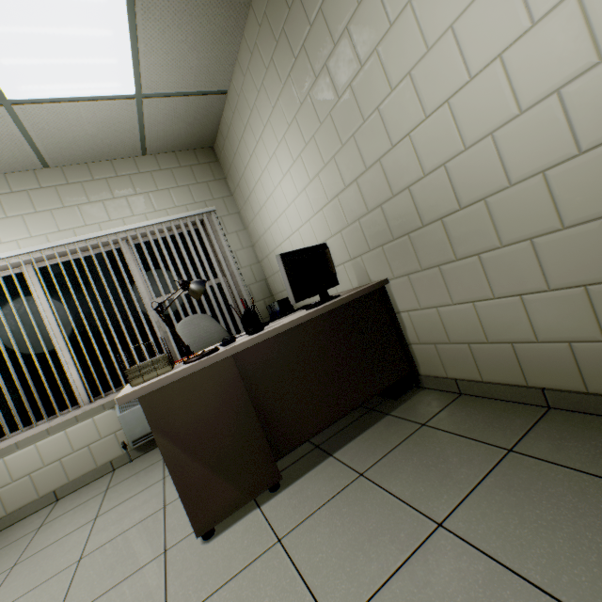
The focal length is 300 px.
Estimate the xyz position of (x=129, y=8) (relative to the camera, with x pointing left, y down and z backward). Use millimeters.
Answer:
(1205, -2051, -2113)

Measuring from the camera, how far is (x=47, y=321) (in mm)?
3008

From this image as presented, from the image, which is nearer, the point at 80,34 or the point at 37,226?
the point at 80,34

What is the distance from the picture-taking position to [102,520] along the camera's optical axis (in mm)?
2203

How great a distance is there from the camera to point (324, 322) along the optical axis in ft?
6.67

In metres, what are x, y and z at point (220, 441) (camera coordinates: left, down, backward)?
(0.43, 0.76, -1.63)

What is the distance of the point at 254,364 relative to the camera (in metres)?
1.80

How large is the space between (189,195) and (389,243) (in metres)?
2.93

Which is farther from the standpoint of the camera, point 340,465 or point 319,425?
point 319,425

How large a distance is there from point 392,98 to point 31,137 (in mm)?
3292

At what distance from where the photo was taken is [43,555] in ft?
6.71

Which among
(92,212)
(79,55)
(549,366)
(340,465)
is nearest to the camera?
(549,366)

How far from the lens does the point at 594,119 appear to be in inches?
41.7

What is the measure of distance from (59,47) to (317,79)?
1876mm

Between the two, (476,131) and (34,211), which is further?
(34,211)

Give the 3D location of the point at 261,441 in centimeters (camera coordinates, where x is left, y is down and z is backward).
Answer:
(23, 80, -171)

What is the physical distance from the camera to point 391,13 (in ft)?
4.97

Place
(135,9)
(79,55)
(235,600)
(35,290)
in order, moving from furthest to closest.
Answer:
(35,290)
(79,55)
(135,9)
(235,600)

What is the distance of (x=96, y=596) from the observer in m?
1.47

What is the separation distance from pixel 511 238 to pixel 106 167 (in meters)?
4.11

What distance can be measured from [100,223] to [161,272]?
0.83m

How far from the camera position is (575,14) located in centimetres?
101

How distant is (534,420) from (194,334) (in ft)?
8.89
